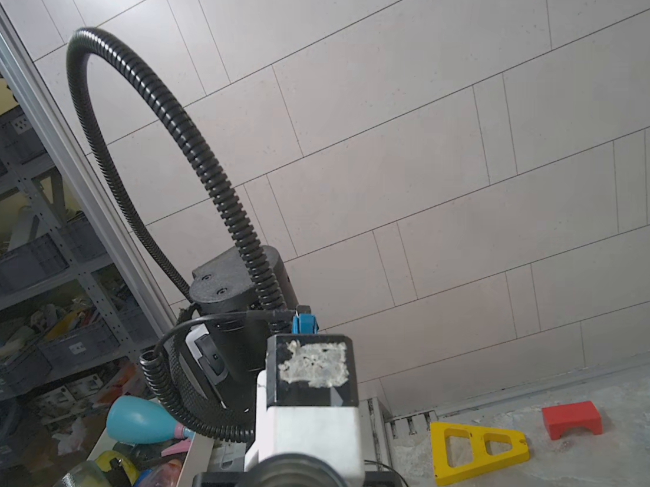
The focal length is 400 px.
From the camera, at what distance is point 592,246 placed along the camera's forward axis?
0.616 meters

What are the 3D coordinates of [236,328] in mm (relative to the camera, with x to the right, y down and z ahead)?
(-49, 44, 209)

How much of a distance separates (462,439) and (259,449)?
1.832 feet

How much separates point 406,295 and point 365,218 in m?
0.142

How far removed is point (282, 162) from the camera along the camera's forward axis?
0.581 meters

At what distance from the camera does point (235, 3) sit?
51.6 centimetres

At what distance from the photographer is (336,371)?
0.131 metres

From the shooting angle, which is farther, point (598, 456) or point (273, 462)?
point (598, 456)

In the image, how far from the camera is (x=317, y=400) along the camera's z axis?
0.125 metres

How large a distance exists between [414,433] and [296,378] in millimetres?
607

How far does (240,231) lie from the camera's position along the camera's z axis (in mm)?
162

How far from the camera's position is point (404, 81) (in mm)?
545

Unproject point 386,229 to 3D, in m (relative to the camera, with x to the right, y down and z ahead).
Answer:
(0.090, -0.016, 0.612)

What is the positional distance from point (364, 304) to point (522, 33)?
1.290ft

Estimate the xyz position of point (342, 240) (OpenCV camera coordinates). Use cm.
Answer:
(2.3, -0.1, 61.9)

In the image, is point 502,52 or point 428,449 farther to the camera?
point 428,449

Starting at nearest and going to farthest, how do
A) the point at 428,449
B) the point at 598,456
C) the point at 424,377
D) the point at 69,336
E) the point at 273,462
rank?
1. the point at 273,462
2. the point at 598,456
3. the point at 428,449
4. the point at 424,377
5. the point at 69,336

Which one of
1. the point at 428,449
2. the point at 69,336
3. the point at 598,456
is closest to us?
the point at 598,456

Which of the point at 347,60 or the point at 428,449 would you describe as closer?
the point at 347,60

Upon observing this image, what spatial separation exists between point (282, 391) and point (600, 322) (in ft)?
2.295

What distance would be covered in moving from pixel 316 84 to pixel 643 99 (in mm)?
408

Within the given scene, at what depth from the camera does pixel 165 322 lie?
0.637 m

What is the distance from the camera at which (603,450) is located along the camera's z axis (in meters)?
0.512
